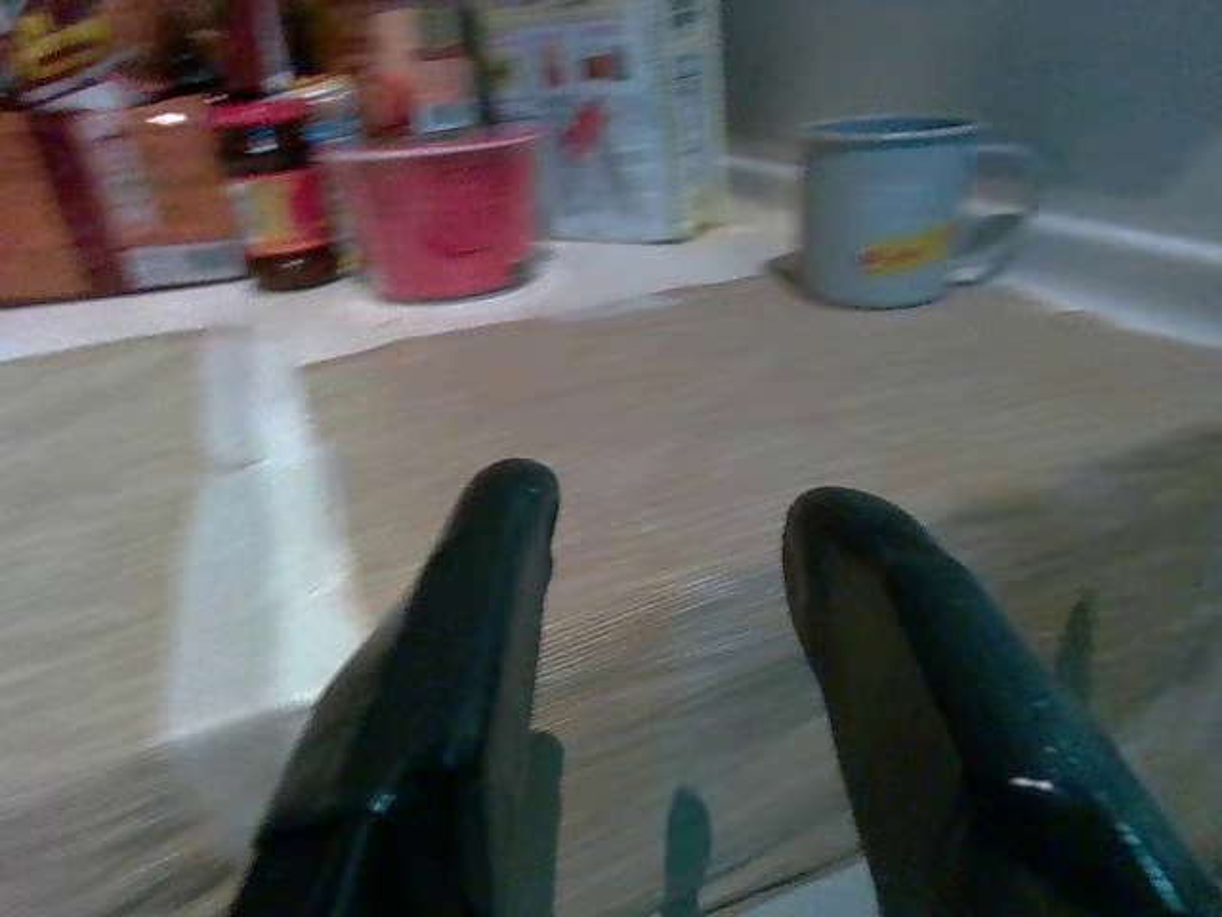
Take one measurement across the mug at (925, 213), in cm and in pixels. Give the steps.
Real size ≈ 12.0 cm
Edges: (802, 213), (1032, 213)
Size in pixels = 1032 - 802 = 230 px
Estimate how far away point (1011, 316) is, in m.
0.359
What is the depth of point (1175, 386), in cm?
28.6
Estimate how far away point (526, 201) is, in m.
0.447
